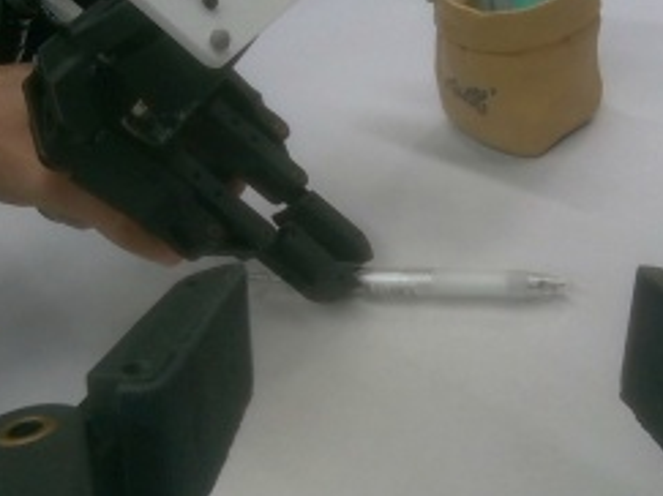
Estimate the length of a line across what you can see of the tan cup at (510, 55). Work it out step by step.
Actual size: about 7.4 cm
Edges: (438, 57), (597, 53)
Size in pixels = sqrt((597 - 438)^2 + (57 - 53)^2) = 159 px
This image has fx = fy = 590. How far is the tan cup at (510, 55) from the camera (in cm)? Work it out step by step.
Depth = focal length * actual size / size in pixels = 590 * 7.4 / 159 = 27.5 cm
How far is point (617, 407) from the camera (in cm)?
19.5
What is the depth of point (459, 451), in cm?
19.9
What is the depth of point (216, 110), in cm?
22.8
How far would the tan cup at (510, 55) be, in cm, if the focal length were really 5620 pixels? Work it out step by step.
Depth = focal length * actual size / size in pixels = 5620 * 7.4 / 159 = 261.6 cm
